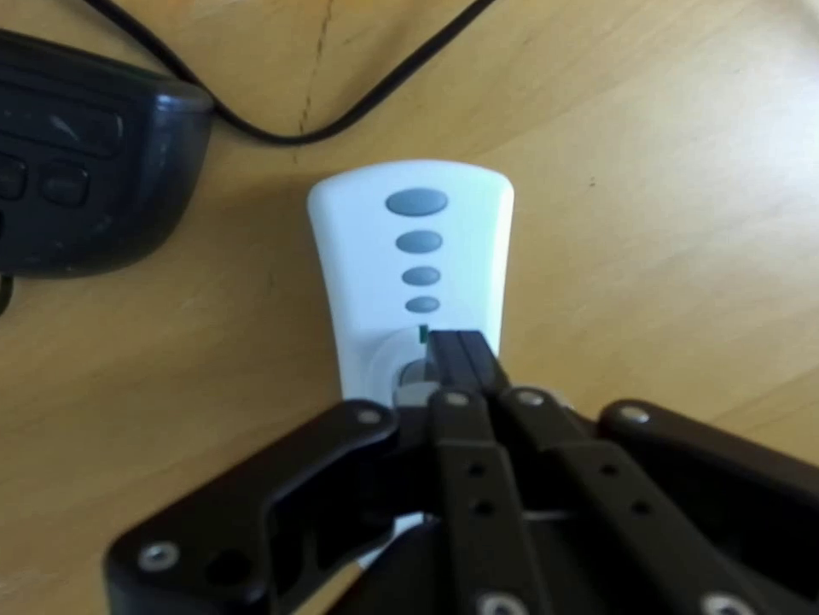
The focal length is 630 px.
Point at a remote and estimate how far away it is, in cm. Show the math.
Location: (367, 255)
Edge pixels: (328, 298), (506, 265)
Span in the image = √((506 − 328)² + (298 − 265)²) = 181 px
Actual span ≈ 5.4 cm
Distance from the camera = focal length × actual span / span in the image = 630 × 5.4 / 181 = 18.8 cm
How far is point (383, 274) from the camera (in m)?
0.18
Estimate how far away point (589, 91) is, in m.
0.21
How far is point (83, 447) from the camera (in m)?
0.21
